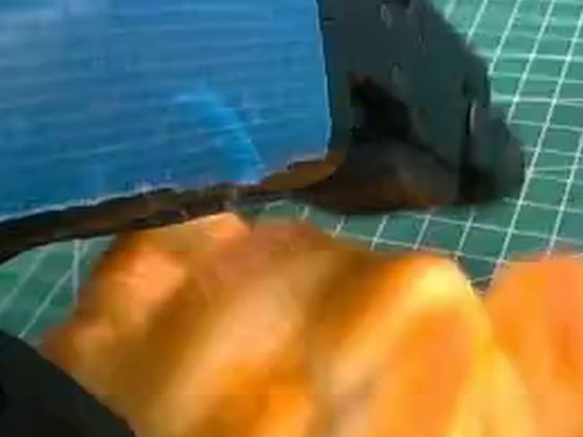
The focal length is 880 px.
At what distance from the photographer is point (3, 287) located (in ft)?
0.69

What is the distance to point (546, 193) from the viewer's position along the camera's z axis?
0.20 m

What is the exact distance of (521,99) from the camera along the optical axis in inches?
8.92

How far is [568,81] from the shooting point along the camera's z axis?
9.03 inches

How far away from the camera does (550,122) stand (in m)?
0.22

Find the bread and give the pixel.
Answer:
[409, 435]

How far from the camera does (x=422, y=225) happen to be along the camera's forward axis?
0.653 feet

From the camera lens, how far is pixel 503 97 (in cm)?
22.9
